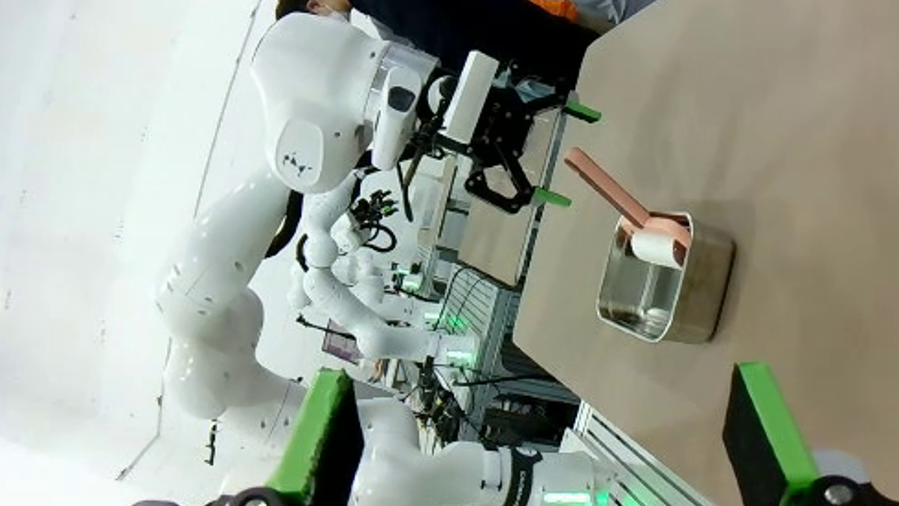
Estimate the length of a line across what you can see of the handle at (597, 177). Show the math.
True span ≈ 10.5 cm
Edge pixels: (567, 151), (645, 220)
Span in pixels = √((645 − 567)² + (220 − 151)²) = 104 px
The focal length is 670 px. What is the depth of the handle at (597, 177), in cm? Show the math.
Depth = focal length × true span ÷ span in pixels = 670 × 10.5 ÷ 104 = 67.6 cm
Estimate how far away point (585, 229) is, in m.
1.02
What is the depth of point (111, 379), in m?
3.52
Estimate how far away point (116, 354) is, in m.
3.53
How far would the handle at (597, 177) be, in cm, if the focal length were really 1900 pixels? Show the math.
Depth = focal length × true span ÷ span in pixels = 1900 × 10.5 ÷ 104 = 191.8 cm
